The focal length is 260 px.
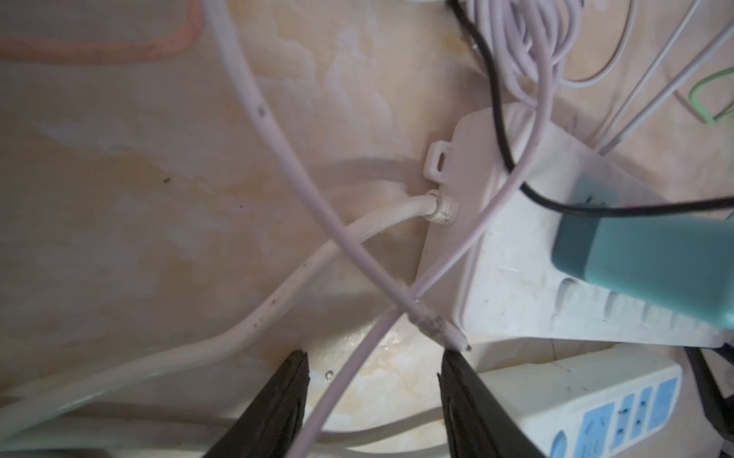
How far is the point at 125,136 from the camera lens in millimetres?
68

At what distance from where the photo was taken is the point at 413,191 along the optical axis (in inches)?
4.19

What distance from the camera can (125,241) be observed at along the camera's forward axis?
0.071m

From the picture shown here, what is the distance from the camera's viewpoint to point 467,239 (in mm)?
86

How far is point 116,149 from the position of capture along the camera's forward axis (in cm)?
6.8

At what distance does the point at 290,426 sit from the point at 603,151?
208 mm

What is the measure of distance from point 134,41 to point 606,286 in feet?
0.520

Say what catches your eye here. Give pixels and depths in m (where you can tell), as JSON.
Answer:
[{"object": "lilac cable", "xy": [345, 381]}, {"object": "power strip", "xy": [496, 257], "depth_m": 0.090}]

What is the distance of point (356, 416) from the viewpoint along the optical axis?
0.367ft

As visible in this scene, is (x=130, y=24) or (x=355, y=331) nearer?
(x=130, y=24)

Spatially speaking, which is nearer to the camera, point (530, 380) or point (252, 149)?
point (252, 149)

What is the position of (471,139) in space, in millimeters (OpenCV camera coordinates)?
(39, -28, 99)

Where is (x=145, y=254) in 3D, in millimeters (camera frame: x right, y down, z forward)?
(-65, 10, 74)

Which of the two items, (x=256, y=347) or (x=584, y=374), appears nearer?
(x=256, y=347)

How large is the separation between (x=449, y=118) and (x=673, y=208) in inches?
2.91

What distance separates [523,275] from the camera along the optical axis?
0.096m

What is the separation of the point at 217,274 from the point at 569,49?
160mm

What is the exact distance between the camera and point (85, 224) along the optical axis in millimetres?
67
